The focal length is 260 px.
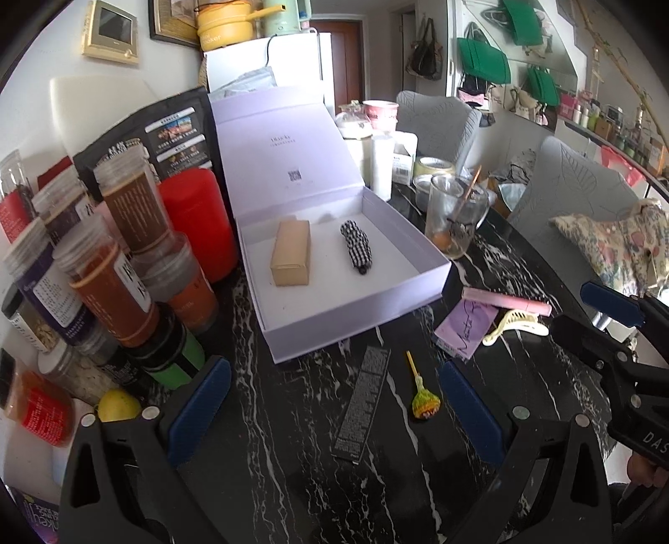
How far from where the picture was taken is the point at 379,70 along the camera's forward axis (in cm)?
247.8

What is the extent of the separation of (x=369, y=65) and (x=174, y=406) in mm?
4003

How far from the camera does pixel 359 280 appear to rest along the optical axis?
339 mm

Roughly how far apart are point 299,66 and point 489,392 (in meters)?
1.132

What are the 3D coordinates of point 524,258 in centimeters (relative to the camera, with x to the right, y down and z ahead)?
(33.7, -4.4, 36.1)

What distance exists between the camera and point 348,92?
3074mm

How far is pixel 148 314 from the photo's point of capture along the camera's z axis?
0.628 ft

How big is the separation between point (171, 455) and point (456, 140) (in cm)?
80.5

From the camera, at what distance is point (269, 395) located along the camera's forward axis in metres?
0.238

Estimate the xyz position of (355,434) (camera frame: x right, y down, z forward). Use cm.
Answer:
(1.9, 13.0, 19.2)

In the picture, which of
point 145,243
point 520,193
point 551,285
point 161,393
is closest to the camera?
point 145,243

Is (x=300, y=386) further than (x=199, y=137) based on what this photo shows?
No

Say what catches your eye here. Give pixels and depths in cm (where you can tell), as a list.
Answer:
- yellow ball (118, 405)
- lollipop (423, 398): 20.5 cm
- tan carton (291, 253): 32.3 cm
- checkered clip (356, 248): 35.0 cm
- purple card box (466, 329): 26.1 cm
- red canister (197, 222): 27.7 cm

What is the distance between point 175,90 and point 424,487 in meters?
1.114

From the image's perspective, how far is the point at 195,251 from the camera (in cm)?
29.5

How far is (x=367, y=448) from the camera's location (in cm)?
19.8

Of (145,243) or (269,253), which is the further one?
(269,253)

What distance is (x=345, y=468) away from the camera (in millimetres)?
186
